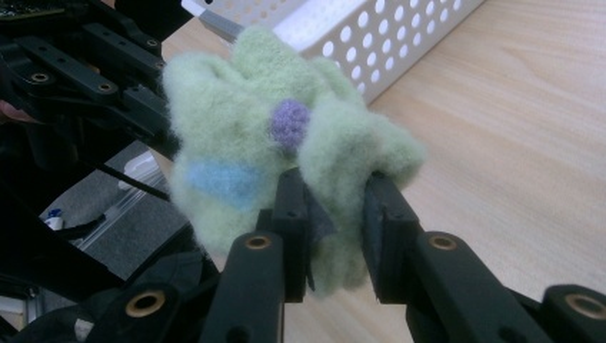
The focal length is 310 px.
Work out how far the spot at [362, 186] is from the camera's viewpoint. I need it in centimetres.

Approximately 9 centimetres

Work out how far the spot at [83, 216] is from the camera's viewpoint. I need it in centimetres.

Approximately 127 centimetres

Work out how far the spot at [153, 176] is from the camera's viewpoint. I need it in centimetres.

Approximately 123 centimetres

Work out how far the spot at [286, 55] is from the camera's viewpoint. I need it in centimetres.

Approximately 10 centimetres

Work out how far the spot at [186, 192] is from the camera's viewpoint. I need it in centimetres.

Approximately 10 centimetres

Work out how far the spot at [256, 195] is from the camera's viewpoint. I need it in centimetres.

Approximately 10 centimetres

